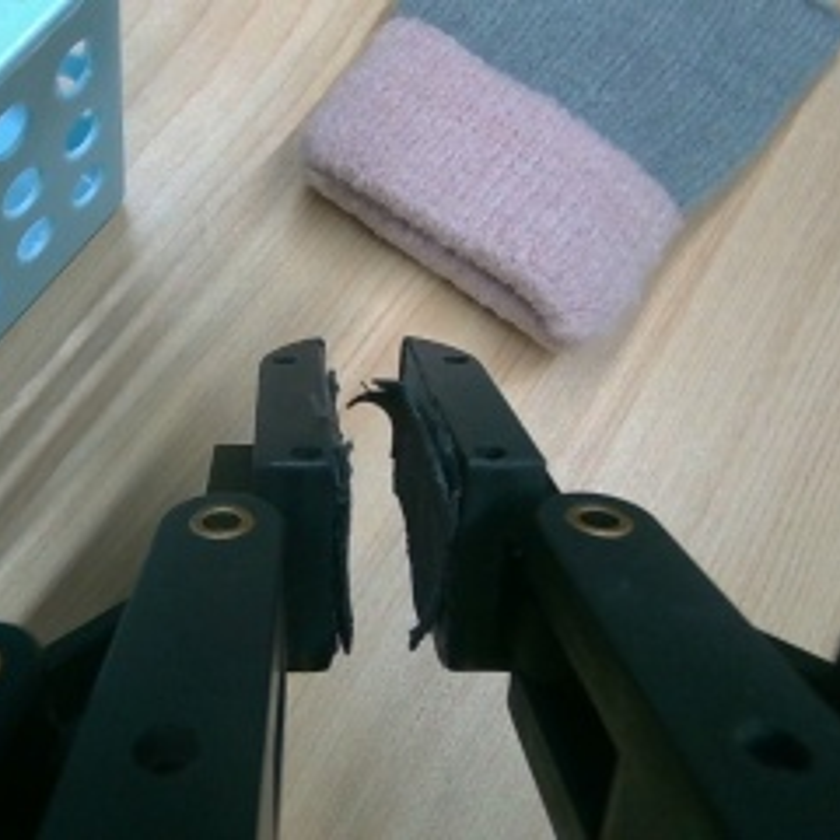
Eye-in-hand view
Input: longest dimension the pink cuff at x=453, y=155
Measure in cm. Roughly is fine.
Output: 8
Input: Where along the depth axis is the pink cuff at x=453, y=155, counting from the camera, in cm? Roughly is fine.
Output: 17
